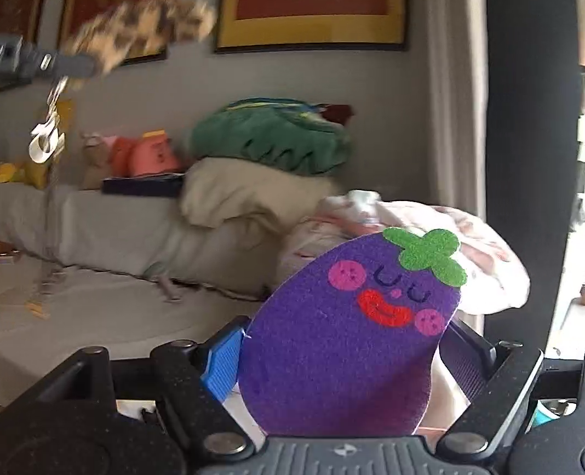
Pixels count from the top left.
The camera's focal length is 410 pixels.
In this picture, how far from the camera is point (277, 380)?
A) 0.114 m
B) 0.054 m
A
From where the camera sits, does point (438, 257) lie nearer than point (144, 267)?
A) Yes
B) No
A
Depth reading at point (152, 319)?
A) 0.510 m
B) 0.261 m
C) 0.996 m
C
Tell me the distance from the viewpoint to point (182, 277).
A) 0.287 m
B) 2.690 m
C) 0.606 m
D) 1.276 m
D
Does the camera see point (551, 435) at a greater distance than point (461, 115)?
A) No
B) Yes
A
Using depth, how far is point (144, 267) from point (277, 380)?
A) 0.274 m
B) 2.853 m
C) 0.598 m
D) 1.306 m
D
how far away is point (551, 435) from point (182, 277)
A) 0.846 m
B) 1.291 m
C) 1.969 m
B
